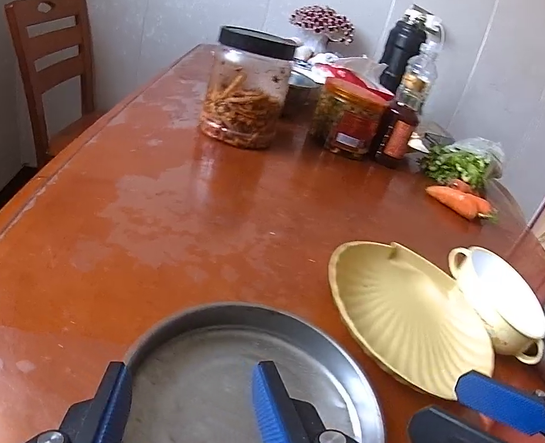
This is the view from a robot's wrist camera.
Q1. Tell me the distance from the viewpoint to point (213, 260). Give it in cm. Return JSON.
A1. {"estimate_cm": 25.9}

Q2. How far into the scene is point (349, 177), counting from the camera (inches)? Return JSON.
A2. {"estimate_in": 18.4}

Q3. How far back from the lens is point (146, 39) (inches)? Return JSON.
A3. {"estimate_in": 43.5}

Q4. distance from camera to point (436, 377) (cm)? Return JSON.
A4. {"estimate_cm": 22.9}

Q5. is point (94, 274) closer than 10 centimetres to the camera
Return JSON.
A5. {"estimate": false}

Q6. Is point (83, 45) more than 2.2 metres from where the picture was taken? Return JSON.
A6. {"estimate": false}

